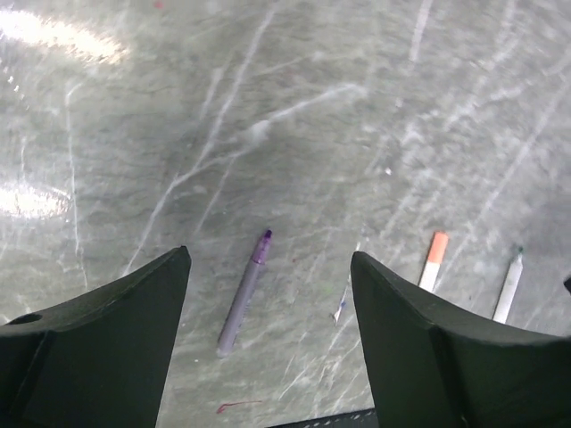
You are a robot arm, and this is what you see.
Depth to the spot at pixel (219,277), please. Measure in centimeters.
25.8cm
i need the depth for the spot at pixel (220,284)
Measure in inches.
10.2in
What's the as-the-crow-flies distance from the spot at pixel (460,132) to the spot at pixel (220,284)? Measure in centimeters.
25.1cm
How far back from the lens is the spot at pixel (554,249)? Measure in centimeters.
44.7cm
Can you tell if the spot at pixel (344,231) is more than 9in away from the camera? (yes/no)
yes
